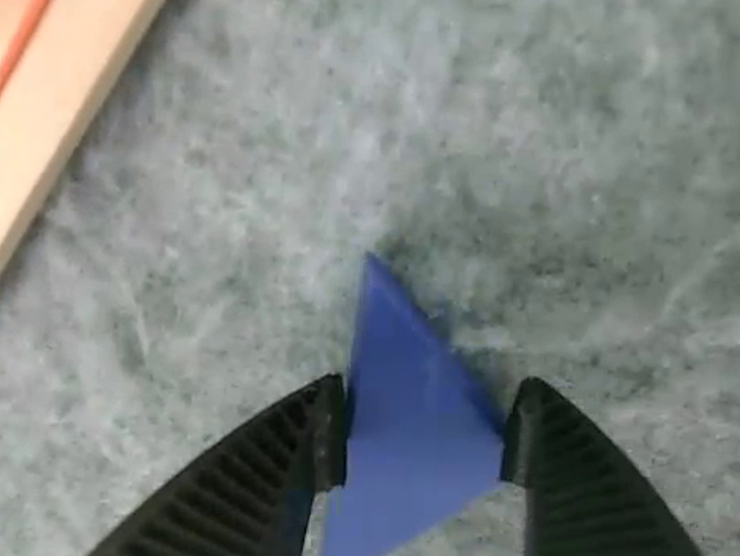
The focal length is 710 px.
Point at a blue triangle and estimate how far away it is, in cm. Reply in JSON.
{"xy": [423, 441], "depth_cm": 12.3}
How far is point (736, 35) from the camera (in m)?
0.106
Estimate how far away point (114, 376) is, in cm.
12.9
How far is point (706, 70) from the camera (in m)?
0.108
